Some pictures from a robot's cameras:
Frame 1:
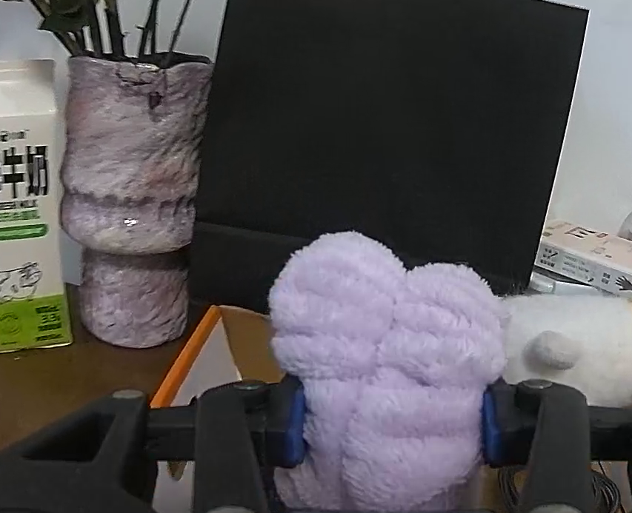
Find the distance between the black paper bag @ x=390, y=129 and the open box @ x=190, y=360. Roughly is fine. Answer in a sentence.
The 3D distance between the black paper bag @ x=390, y=129 and the open box @ x=190, y=360 comes to 20 cm.
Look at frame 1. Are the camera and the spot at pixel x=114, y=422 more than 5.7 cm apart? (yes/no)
Yes.
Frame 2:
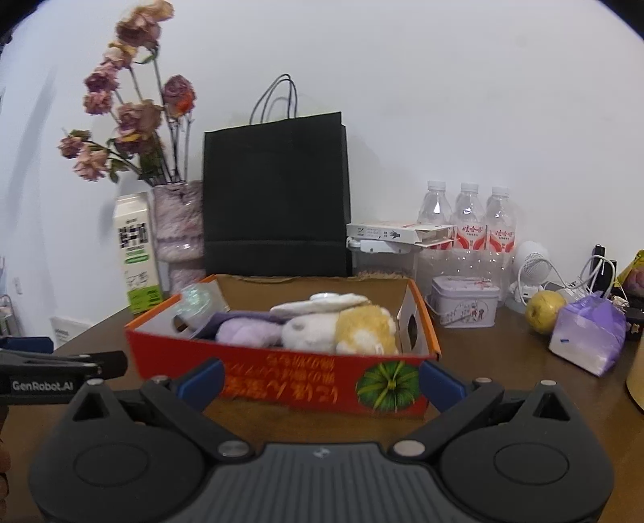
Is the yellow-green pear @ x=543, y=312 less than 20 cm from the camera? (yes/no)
No.
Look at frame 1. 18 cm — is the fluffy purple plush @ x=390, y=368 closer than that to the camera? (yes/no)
Yes.
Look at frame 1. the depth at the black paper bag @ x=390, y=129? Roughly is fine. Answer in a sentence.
Along the camera's viewing axis, the black paper bag @ x=390, y=129 is 37 cm out.
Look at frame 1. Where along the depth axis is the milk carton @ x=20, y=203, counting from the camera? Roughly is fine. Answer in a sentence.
The milk carton @ x=20, y=203 sits 39 cm from the camera.
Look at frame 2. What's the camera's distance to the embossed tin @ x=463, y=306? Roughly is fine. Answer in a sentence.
The camera depth at the embossed tin @ x=463, y=306 is 42 cm.
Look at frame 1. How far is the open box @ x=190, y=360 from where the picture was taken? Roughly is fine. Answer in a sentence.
The open box @ x=190, y=360 sits 35 cm from the camera.
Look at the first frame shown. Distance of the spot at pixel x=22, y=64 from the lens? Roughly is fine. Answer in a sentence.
The distance from the camera to the spot at pixel x=22, y=64 is 38 cm.
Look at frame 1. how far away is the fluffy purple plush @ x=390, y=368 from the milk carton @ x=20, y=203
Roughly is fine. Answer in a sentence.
A string stretched from the milk carton @ x=20, y=203 to the fluffy purple plush @ x=390, y=368 would measure 37 cm.
